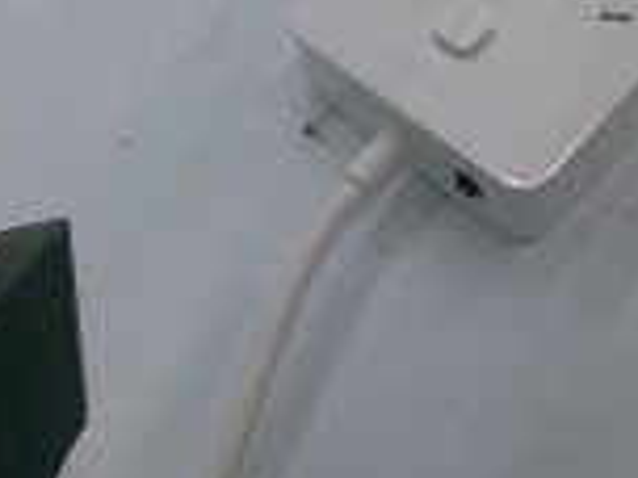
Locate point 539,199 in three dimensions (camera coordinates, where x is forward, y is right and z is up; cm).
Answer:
(21.9, 5.3, 0.9)

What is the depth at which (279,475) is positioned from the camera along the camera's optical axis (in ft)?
0.737

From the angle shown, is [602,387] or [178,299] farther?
[178,299]

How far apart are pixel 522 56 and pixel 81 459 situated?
0.502ft

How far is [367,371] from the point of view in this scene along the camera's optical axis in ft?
0.760

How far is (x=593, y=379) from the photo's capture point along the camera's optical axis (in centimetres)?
21.9

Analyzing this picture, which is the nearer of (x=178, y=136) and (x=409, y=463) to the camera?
(x=409, y=463)

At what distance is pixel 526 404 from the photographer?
0.722 ft

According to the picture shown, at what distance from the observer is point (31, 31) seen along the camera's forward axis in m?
0.306

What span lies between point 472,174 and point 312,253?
0.151ft

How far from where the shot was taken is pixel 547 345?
22.5cm

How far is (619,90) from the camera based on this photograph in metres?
0.219

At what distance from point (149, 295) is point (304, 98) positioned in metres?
0.074

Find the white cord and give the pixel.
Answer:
[241,438]

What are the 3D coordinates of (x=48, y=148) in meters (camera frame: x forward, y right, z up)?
(0.283, -0.084, 0.028)

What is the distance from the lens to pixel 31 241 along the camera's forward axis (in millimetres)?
99

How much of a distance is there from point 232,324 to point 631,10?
5.12 inches

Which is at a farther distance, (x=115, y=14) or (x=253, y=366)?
(x=115, y=14)
